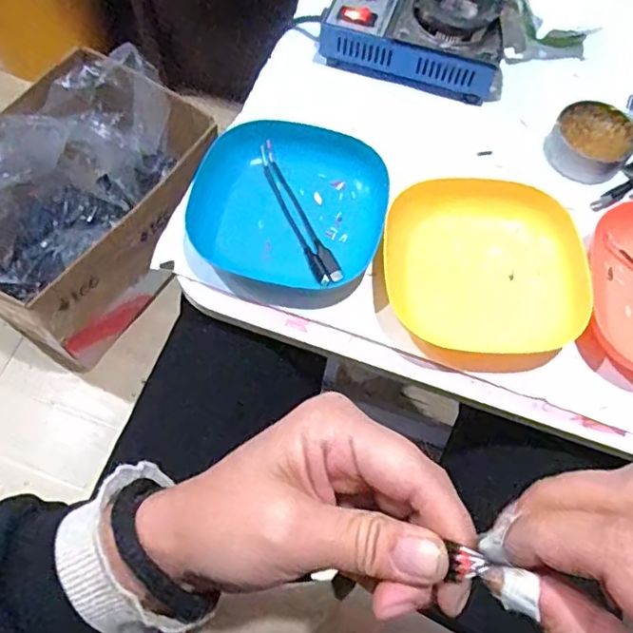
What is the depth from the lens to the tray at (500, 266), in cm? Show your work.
Edge pixels: (384, 266), (588, 266)
Physical size parallel to the image plane: about 14.6 cm
Size in pixels = 588 - 384 = 204 px
Focal length: about 600 px
Distance from the camera = focal length * physical size / size in pixels = 600 * 14.6 / 204 = 42.9 cm
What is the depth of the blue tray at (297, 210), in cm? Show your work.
Edge pixels: (187, 202), (388, 202)
Physical size parallel to the image plane: about 15.1 cm
Size in pixels = 388 - 187 = 201 px
Distance from the camera = focal length * physical size / size in pixels = 600 * 15.1 / 201 = 45.1 cm
